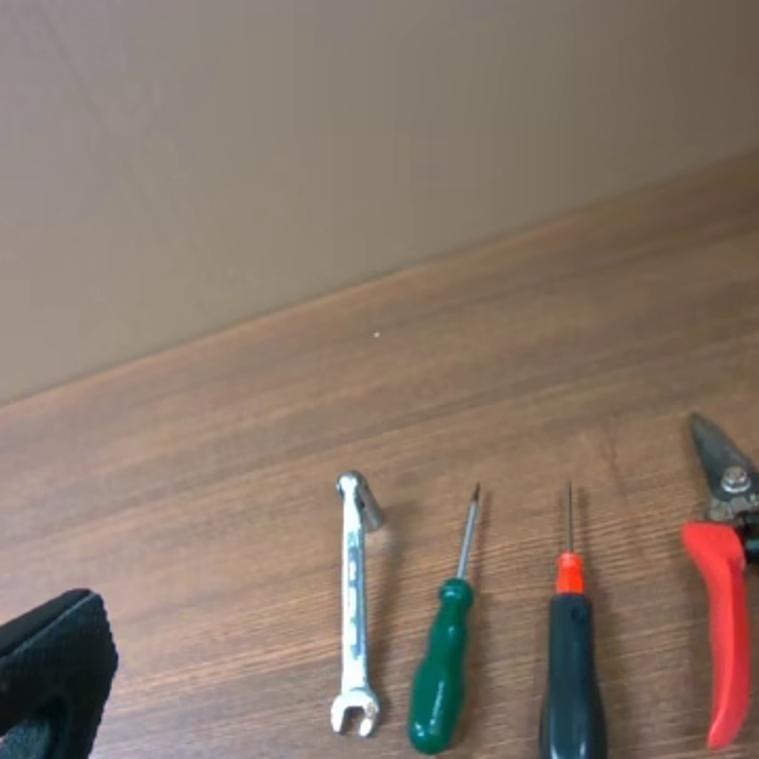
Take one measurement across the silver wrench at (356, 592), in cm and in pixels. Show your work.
Real size: about 11.4 cm
Opposite edges: (356, 473), (356, 711)
Apparent size = 711 - 473 = 238 px
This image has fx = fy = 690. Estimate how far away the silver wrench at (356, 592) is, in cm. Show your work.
Distance from the camera = focal length * real size / apparent size = 690 * 11.4 / 238 = 33.1 cm
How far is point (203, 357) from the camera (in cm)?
60.5
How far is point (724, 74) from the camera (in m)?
0.557
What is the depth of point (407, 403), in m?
0.451
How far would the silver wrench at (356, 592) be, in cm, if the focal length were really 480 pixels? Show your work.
Distance from the camera = focal length * real size / apparent size = 480 * 11.4 / 238 = 23.0 cm
